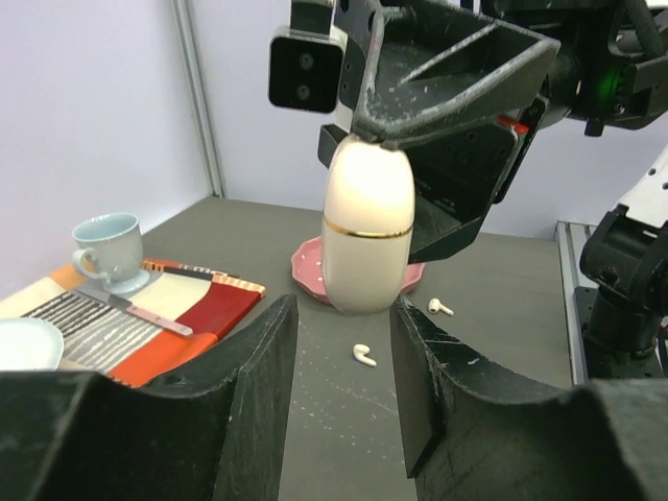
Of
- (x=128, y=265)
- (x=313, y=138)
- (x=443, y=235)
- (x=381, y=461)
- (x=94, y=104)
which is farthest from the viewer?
(x=313, y=138)

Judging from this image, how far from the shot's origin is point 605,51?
0.226 metres

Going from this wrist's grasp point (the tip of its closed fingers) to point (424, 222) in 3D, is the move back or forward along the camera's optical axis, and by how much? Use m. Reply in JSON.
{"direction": "forward", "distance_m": 0.019}

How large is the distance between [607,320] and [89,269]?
2.076 feet

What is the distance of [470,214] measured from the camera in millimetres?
181

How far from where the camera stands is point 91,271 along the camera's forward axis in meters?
0.544

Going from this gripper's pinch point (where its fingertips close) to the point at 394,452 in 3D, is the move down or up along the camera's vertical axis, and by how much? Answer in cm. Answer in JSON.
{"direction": "down", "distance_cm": 15.9}

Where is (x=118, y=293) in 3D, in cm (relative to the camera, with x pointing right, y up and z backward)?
(-31.7, -6.1, -58.0)

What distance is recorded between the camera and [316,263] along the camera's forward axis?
62.2 centimetres

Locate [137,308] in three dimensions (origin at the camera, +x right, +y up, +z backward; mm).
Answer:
(-272, -77, -545)

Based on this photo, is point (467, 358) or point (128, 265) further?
point (128, 265)

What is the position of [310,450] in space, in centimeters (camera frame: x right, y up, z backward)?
(-2.6, -17.8, -36.3)

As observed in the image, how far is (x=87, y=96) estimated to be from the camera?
648mm

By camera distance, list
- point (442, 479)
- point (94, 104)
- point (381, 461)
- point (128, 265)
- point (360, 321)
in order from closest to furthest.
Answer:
1. point (442, 479)
2. point (381, 461)
3. point (360, 321)
4. point (128, 265)
5. point (94, 104)

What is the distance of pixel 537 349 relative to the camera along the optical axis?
45.9cm

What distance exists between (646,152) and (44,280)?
926mm

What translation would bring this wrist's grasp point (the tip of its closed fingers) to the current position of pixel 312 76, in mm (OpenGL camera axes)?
(-16, 119, -83)

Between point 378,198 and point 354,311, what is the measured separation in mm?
31

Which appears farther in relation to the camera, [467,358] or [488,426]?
[467,358]

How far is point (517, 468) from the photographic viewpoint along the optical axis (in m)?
0.048

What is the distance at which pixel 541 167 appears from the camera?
689mm

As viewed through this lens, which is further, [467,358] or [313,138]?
[313,138]

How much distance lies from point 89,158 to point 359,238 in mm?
724

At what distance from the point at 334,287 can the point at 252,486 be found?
1.86 inches

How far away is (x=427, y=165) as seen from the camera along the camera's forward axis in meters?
0.192

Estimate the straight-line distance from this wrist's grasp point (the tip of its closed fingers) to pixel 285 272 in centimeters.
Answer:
47.9

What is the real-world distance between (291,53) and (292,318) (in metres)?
0.159
